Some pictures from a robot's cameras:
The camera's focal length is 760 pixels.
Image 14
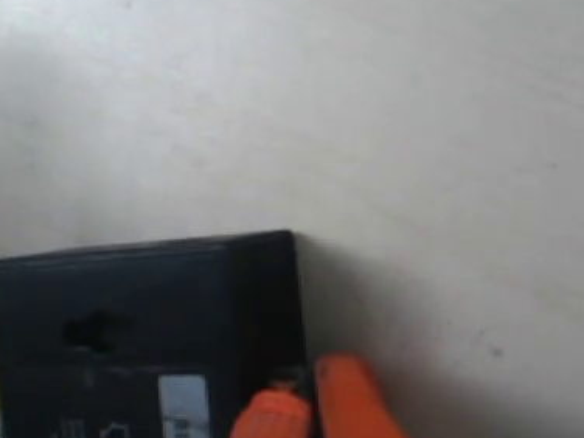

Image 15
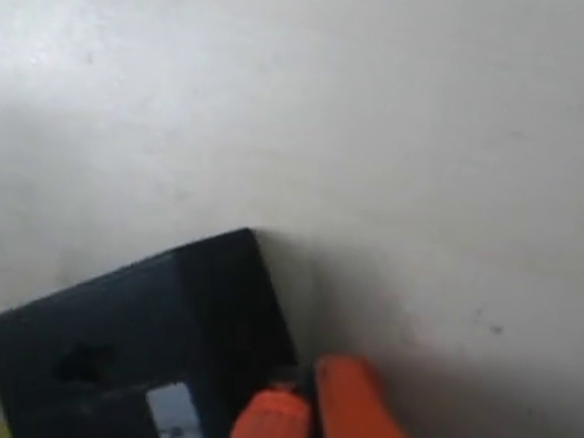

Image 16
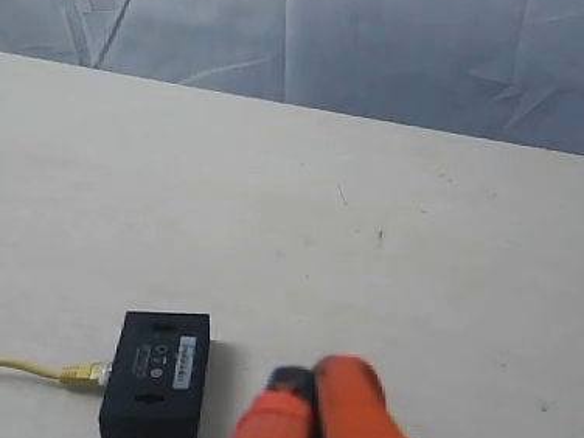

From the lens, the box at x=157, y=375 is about 44.9 cm away.
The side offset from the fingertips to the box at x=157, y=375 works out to 8.7 cm left.
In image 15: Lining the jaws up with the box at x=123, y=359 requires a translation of 3.1 cm left and 1.0 cm up.
